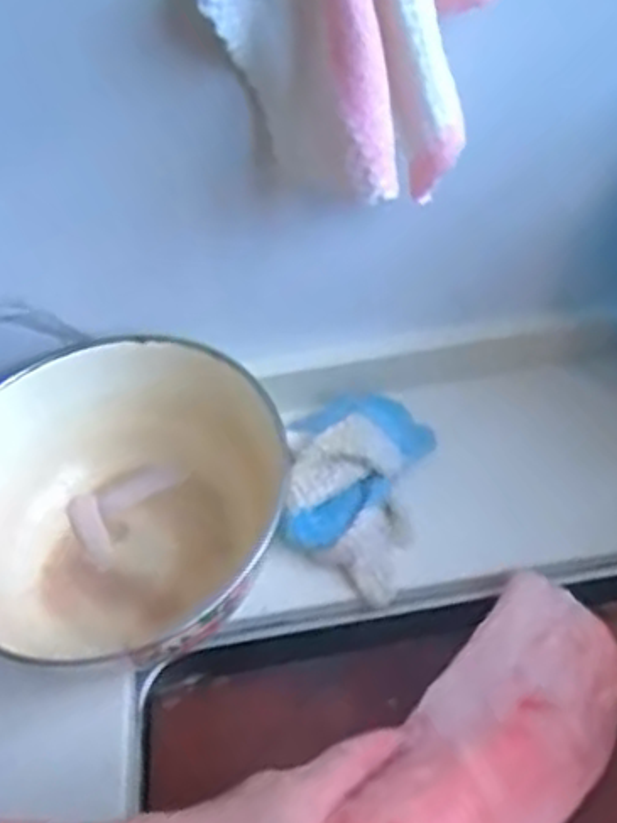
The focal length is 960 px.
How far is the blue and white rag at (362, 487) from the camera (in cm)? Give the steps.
Edges: (373, 395), (374, 606)
Actual size ≈ 13.3 cm
Size in pixels = sqrt((374 - 373)^2 + (606 - 395)^2) = 211 px
Distance from the camera = focal length * actual size / size in pixels = 960 * 13.3 / 211 = 60.5 cm
